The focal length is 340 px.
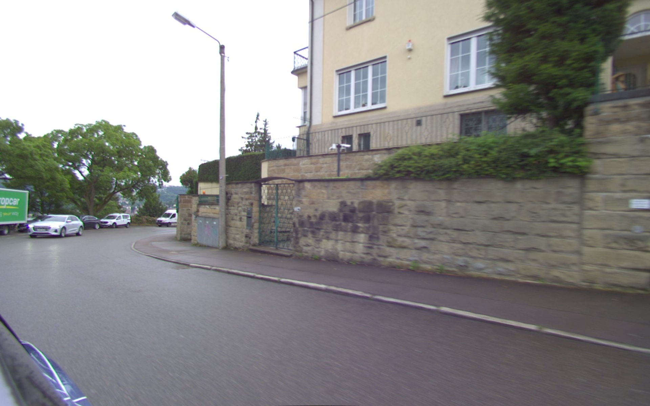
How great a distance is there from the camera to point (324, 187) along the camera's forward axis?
393 inches

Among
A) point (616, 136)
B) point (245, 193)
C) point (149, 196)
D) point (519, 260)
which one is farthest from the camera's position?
point (149, 196)

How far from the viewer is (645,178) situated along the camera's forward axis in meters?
5.46

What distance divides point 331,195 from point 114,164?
44083mm

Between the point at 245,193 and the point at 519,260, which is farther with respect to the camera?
the point at 245,193

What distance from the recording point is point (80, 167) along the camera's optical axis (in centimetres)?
4276

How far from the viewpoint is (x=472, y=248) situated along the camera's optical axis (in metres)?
7.22

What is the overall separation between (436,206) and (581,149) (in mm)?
2829

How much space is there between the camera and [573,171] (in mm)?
6058

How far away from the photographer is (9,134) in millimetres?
29989

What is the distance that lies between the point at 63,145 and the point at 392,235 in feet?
165

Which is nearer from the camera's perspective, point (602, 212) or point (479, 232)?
point (602, 212)

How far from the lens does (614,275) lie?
571 centimetres

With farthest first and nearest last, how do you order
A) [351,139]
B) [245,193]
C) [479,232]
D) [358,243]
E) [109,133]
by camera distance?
1. [109,133]
2. [351,139]
3. [245,193]
4. [358,243]
5. [479,232]

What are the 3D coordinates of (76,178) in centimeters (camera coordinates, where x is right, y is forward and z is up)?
(-2909, 4031, 275)

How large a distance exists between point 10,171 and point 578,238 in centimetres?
3978

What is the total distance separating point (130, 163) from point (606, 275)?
59.1m

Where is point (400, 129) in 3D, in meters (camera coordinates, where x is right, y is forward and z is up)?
(3.22, 13.51, 2.84)

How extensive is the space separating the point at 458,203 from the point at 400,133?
6613mm

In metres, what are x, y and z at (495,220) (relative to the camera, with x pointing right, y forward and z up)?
(3.61, 6.94, -0.38)

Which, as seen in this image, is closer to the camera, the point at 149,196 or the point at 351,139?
the point at 351,139

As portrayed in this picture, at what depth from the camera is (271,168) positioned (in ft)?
53.7

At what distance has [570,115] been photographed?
732 cm
